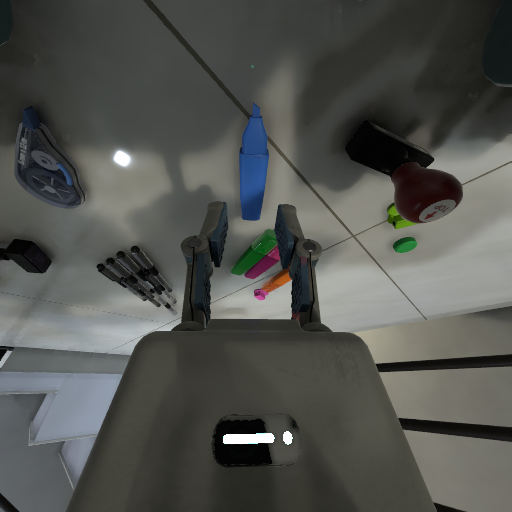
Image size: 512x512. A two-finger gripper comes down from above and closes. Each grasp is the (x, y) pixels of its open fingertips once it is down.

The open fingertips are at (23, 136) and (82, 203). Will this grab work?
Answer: No

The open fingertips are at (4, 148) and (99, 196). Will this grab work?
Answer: Yes

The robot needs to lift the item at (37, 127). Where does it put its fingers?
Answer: [[0, 135], [100, 190]]

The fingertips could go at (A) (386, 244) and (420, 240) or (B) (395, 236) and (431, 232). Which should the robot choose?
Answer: A

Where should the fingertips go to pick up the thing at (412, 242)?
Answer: [[385, 250], [424, 234]]

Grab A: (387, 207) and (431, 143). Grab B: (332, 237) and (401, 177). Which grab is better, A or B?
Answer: A

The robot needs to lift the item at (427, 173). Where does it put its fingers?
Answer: [[384, 209], [452, 141]]

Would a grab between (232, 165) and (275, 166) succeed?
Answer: Yes

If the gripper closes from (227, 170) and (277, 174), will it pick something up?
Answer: Yes

